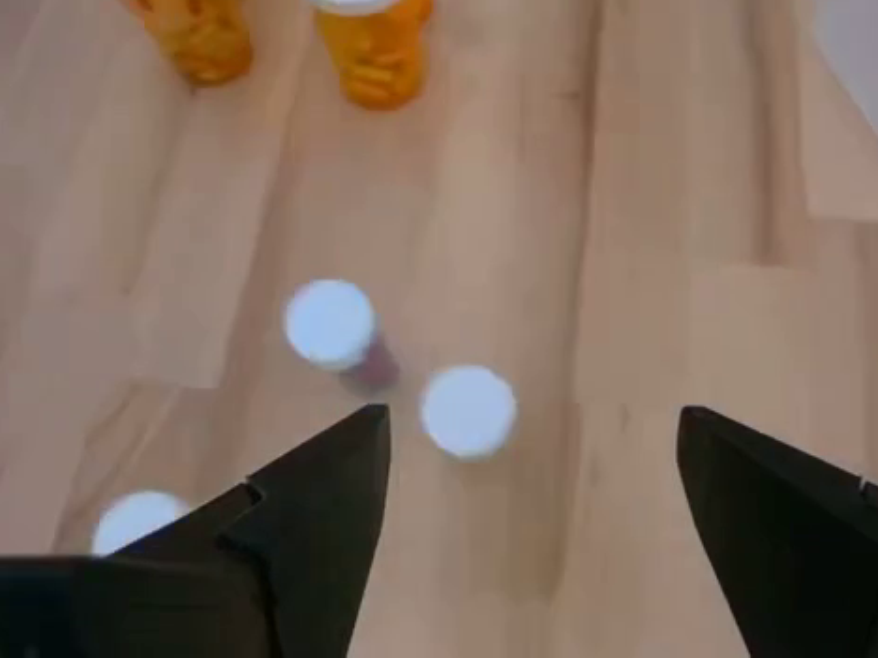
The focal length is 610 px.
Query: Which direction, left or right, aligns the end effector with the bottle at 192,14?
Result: For alignment with the bottle at 192,14, the direction of travel is left.
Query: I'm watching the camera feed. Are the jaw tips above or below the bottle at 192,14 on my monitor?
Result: The jaw tips appear below the bottle at 192,14 in the picture.
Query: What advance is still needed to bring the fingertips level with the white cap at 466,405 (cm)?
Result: In the pointing direction, the distance still to close between the jaws and the white cap at 466,405 is 6.0 centimeters.
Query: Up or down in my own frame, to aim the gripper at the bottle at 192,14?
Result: To aim directly at the bottle at 192,14, the end effector must shift, in its own frame, up.
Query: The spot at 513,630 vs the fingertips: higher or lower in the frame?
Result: The spot at 513,630 is lower in the frame.
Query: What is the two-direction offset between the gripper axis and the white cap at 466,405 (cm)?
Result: The in-plane displacement from the gripper axis to the white cap at 466,405 amounts to 1.6 centimeters to the left and 2.8 centimeters down.
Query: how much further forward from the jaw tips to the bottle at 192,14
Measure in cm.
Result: The gripper's remaining advance to be level with the bottle at 192,14 is 17.9 centimeters.
